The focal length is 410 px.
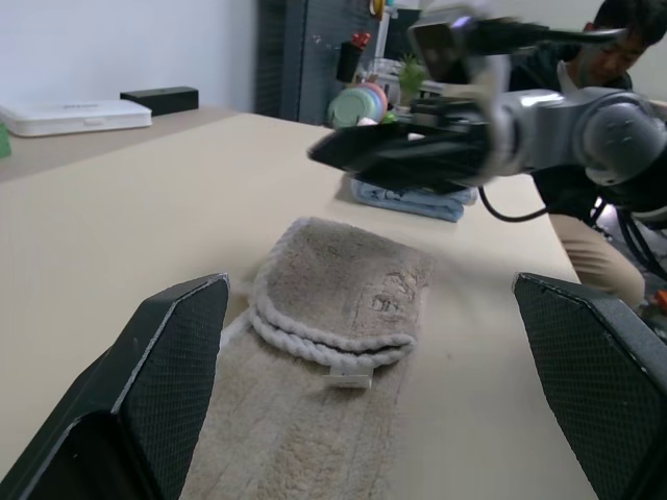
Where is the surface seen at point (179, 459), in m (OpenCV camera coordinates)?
(-0.027, 0.036, 0.071)

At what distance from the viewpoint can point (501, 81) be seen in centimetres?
25.3

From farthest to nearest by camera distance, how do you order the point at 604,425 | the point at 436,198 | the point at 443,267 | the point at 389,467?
the point at 436,198 > the point at 443,267 > the point at 389,467 > the point at 604,425

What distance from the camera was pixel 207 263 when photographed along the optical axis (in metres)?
0.318

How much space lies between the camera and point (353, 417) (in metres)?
0.207

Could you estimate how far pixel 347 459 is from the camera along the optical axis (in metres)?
0.185

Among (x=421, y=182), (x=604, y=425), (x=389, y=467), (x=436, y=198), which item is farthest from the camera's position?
(x=436, y=198)

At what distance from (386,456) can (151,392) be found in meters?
0.155

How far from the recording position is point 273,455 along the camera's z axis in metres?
0.180

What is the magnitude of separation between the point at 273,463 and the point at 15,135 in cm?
62.2

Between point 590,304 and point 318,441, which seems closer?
point 590,304

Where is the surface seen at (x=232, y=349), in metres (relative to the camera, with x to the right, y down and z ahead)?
(-0.058, 0.056, 0.235)

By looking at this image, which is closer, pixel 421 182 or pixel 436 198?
pixel 421 182

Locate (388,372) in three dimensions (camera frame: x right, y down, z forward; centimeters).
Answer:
(3.2, 7.0, 23.9)

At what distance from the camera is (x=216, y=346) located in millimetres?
93

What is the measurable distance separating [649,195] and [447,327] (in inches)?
7.24

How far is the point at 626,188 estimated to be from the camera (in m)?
0.305

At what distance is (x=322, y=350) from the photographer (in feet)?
0.774

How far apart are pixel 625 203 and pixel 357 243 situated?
8.39 inches

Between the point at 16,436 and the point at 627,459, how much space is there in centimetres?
22.2

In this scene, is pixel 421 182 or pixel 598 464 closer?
pixel 598 464

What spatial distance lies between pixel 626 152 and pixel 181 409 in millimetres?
328

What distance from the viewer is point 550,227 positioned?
0.499m
